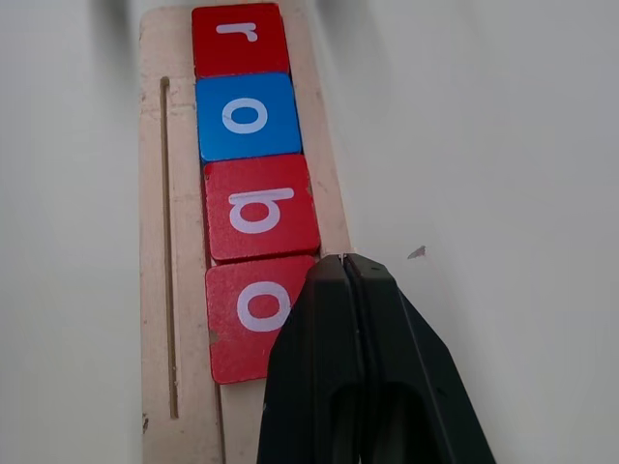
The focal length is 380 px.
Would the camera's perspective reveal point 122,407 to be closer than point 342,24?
Yes

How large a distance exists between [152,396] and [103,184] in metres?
0.062

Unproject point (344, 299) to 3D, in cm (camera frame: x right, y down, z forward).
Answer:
(0.8, 1.3, 7.3)

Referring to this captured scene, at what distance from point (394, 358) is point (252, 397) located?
0.146 ft

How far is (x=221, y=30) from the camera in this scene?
0.118m

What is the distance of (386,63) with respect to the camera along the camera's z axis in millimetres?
131

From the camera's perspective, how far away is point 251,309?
0.093 m

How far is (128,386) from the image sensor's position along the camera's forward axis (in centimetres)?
9.6

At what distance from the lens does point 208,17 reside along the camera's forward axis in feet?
0.391

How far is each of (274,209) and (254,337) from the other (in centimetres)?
3.3

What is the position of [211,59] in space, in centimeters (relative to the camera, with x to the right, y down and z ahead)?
(-2.8, -5.2, 11.4)

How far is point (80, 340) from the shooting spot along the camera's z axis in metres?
0.098

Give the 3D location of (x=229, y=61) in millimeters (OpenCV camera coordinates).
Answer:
(-23, -52, 114)

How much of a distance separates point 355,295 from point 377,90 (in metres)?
0.081

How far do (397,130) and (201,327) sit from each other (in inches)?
3.33

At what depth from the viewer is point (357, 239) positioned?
11.2cm

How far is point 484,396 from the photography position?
10.1 cm

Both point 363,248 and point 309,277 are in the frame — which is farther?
point 363,248

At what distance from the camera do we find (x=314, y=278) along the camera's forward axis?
0.080m

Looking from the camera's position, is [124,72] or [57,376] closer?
[57,376]

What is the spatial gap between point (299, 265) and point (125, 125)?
0.233ft
